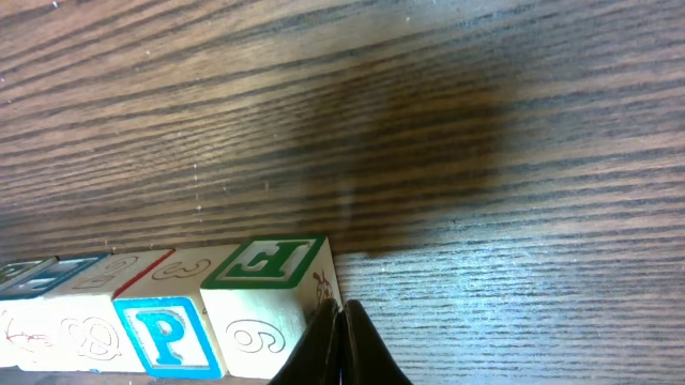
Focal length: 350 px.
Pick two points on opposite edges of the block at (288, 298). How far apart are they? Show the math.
Actual span ≈ 3.8 cm
Edges: (213, 325), (336, 282)
Span in pixels = √((336 - 213)² + (325 - 282)²) = 130 px
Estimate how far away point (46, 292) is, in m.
0.11
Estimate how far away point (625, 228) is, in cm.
9.0
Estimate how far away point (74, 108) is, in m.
0.12
